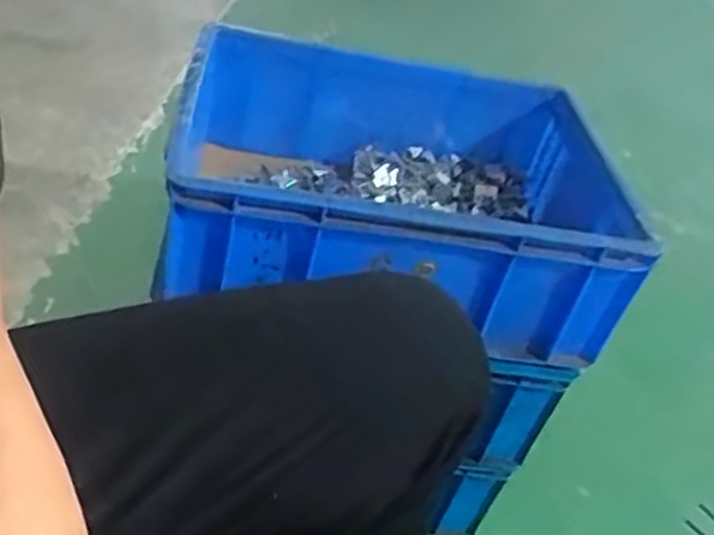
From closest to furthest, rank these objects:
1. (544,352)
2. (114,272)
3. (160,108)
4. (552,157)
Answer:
(544,352) < (552,157) < (160,108) < (114,272)

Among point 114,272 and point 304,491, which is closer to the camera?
point 304,491

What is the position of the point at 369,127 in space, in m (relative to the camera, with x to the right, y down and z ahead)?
(0.014, -0.164, 0.908)

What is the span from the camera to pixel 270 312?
50.1cm

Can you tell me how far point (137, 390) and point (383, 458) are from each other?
0.198m

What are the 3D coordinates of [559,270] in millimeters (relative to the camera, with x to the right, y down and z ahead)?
(166, 2, 647)

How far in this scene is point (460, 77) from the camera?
2.897 ft

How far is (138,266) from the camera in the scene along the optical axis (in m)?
1.726

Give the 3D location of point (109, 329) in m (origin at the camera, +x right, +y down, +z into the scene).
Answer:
(-0.181, 0.045, 0.558)

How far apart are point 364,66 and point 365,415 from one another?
0.539 meters

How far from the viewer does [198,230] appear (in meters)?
0.616

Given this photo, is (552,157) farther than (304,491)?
Yes

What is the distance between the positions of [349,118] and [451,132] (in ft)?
0.396

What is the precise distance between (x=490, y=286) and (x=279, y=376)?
21.9cm

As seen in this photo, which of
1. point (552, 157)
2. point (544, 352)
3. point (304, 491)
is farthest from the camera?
point (552, 157)

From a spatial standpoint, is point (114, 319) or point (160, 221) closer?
point (114, 319)

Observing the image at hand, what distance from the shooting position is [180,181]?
22.90 inches

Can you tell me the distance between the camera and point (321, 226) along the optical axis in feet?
2.007

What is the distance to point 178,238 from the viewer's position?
2.033 feet

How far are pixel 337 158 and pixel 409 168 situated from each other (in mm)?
85

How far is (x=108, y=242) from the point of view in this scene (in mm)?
1743

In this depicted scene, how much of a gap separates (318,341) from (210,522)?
6.74 inches

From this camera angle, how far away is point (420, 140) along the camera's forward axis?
92.9 cm
